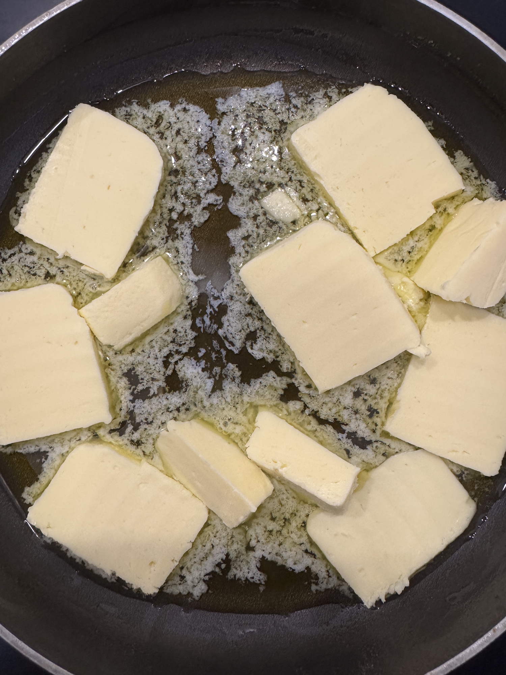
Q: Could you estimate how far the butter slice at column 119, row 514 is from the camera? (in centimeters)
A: The camera is 21.8 centimeters from the butter slice at column 119, row 514.
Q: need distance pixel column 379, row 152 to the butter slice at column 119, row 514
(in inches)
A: Around 6.8 inches.
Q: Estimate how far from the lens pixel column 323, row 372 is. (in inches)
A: About 8.5 inches.
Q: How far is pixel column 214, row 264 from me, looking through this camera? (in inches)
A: Around 8.9 inches.
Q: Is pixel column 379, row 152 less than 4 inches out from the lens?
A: Nope.
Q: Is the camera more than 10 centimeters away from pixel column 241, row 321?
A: Yep.
